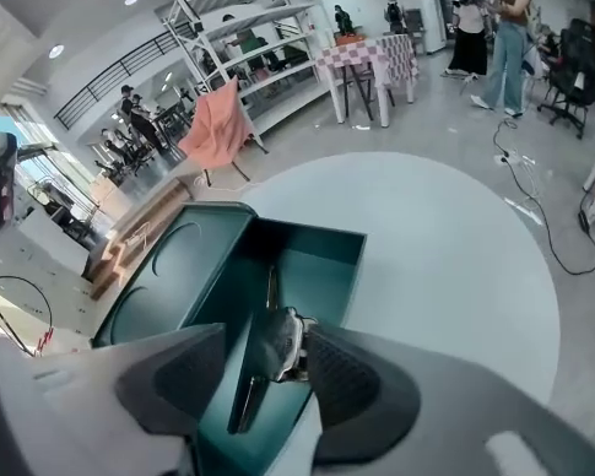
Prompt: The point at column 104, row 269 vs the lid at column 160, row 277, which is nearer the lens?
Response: I'd say the lid at column 160, row 277.

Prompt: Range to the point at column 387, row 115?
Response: Maybe 143.9 cm.

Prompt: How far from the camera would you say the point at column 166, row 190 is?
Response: The camera is 187.5 cm from the point at column 166, row 190.

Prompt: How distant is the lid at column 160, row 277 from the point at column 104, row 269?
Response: approx 258.7 cm

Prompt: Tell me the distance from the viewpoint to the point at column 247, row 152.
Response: Close to 215.3 cm.

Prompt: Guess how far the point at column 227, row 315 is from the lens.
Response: The camera is 18.3 cm from the point at column 227, row 315.

